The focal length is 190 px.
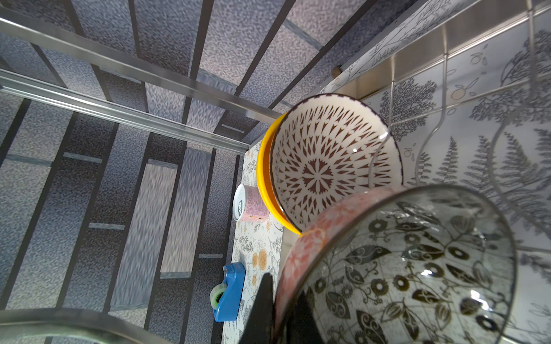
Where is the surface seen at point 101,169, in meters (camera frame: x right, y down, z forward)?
(-0.465, -0.009, 0.506)

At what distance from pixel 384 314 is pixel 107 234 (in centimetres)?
62.4

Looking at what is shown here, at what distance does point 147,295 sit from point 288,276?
0.619 m

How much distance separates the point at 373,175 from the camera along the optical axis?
0.181 meters

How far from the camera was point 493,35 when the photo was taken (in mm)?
150

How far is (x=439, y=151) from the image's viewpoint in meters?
0.167

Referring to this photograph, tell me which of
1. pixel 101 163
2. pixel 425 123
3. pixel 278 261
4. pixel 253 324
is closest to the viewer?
pixel 253 324

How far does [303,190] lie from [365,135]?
7.4 centimetres

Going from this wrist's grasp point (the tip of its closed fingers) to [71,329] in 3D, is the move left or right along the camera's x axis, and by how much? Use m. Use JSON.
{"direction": "left", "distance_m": 0.150}

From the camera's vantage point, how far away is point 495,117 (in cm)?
14.1

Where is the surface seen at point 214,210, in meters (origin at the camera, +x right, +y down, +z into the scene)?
(-0.210, 0.113, 0.635)

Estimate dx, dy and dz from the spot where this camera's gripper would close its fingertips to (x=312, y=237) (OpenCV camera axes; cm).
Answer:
(1.2, -2.8, -2.3)

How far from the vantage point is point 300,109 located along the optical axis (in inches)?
6.05

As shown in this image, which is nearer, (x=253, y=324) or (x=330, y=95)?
(x=253, y=324)

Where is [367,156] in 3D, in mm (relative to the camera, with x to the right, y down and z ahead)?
(86, -15, 184)

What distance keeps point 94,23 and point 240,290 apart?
55.5cm

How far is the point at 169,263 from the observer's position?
545 millimetres

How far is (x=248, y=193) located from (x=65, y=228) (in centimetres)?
44.9

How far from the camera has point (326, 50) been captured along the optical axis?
1.025ft

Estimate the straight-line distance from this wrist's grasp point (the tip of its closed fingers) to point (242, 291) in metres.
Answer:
0.438

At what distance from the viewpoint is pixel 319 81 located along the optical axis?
0.376 meters

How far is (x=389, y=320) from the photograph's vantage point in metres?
0.119

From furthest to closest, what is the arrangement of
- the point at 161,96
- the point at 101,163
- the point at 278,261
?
the point at 101,163
the point at 161,96
the point at 278,261

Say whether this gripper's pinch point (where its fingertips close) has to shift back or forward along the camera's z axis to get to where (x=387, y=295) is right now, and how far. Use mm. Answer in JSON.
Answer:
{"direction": "forward", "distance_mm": 27}

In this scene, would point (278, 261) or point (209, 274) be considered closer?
point (278, 261)

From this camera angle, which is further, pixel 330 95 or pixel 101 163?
pixel 101 163

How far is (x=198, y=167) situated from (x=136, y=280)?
0.327 m
